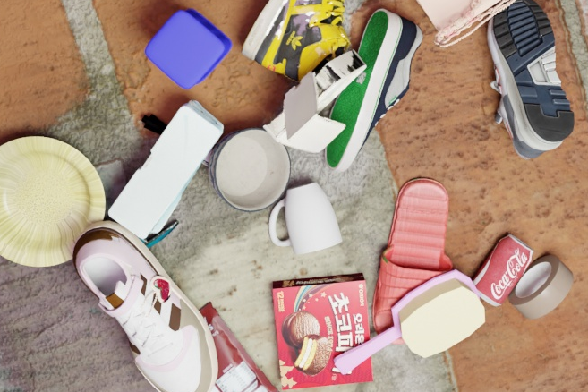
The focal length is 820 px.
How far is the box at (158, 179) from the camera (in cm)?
112.4
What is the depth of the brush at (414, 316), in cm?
115.3
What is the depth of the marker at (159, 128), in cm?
116.3
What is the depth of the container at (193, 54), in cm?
110.4
